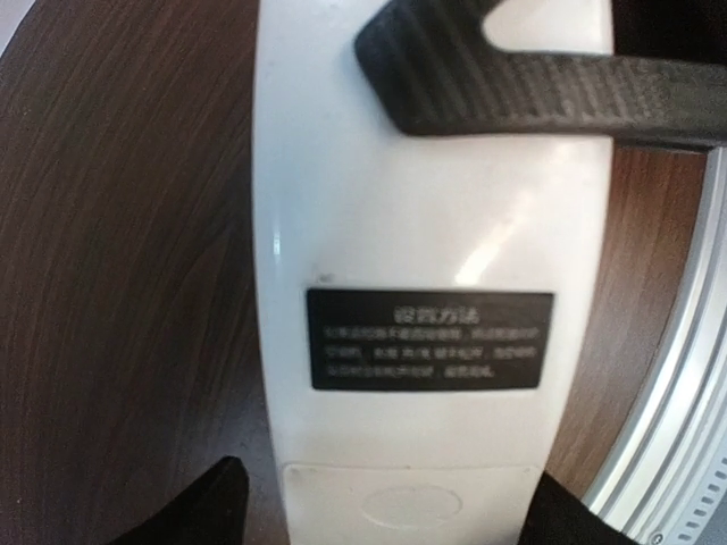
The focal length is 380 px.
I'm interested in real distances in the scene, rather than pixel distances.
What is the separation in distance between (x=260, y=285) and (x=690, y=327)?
0.853ft

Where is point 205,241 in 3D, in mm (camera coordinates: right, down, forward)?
(-101, -26, 214)

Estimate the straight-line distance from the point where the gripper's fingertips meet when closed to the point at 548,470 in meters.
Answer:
0.155

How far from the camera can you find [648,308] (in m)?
0.191

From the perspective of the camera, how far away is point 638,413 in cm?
18.9

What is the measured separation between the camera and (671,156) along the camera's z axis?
0.629 ft

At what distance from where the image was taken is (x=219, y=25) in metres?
0.220

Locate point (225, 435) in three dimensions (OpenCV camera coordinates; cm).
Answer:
(-9.0, 9.3, 21.0)

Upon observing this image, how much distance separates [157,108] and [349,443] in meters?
0.265

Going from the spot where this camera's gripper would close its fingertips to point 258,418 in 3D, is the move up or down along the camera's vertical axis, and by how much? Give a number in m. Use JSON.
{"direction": "down", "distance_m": 0.026}

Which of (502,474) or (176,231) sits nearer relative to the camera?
(502,474)

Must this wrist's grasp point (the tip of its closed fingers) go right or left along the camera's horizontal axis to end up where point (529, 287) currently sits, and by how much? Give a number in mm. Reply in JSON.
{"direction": "right", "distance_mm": 21}

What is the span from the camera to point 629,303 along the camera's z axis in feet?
0.631

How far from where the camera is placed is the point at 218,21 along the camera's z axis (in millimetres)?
220

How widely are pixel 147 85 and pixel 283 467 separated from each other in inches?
11.17

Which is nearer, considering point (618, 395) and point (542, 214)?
point (542, 214)

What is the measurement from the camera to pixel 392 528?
67 mm

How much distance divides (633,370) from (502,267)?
0.673 ft

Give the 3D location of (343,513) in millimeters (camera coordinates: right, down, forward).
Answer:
(-6, 46, 67)

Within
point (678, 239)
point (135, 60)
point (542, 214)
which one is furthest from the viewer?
point (135, 60)

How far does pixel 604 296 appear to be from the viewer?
19.4cm

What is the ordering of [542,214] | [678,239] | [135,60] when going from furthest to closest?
[135,60] > [678,239] > [542,214]

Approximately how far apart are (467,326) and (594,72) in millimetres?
38

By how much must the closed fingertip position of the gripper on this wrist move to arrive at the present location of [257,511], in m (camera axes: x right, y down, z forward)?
(-0.075, 0.092, 0.114)

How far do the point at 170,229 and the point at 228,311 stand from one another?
0.218 feet

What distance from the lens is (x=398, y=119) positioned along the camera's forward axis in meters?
0.043
